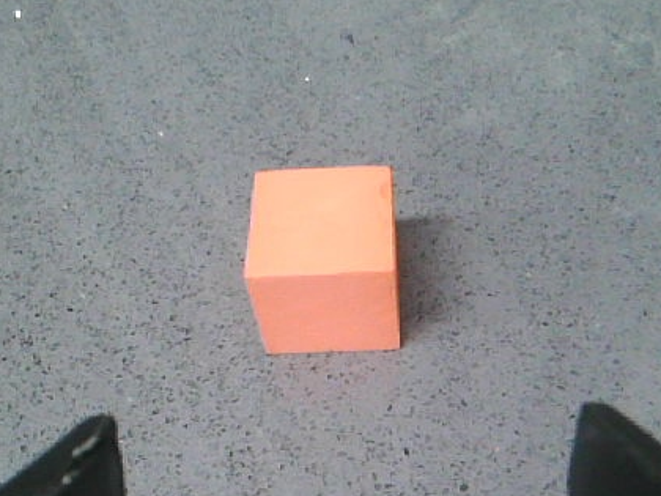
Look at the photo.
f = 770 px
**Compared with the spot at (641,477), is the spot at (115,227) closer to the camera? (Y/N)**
N

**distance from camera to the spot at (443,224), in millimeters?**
392 millimeters

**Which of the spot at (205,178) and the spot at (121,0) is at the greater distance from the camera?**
the spot at (121,0)

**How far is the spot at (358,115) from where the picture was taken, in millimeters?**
450 millimeters

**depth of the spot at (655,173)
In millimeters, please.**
401 millimeters

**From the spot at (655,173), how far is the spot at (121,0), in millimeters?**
368 millimeters

